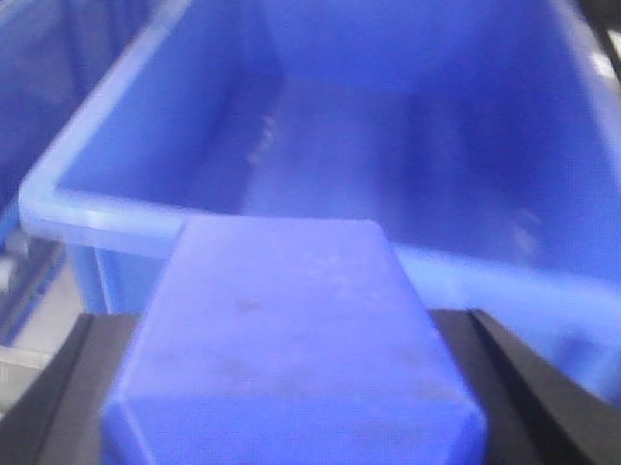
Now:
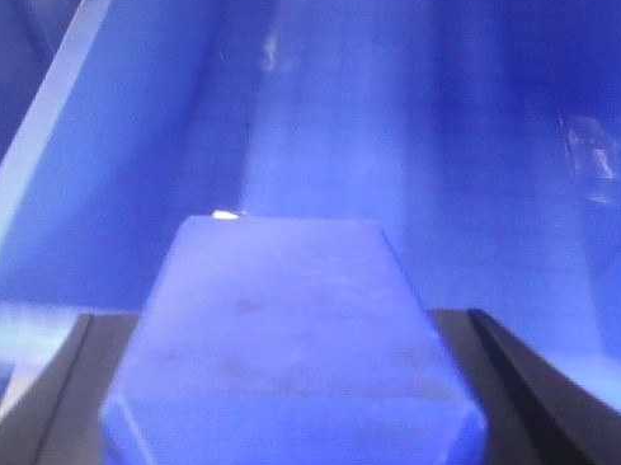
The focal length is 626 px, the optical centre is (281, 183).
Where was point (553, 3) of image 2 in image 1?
[500, 105]
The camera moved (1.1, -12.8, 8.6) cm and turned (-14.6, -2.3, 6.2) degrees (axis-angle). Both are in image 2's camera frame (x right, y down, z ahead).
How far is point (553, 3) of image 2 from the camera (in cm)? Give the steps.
Match in image 1: (500, 105)
Lens distortion: small
Corrected for the turn = (500, 105) rotated by (14.6, 2.3, -6.2) degrees = (526, -96)
Disparity in y = -96 - 3 = -99 px
Pixels from centre = -96 - 183 = -279 px
Depth = (focal length * move down - pixels from centre * move ahead) / disparity = (626 * (-12.8) - (-279) * 8.6) / (-99) = (-8012.8 - (-2399.4)) / (-99) = -5613.4 / (-99) = 56.7 cm
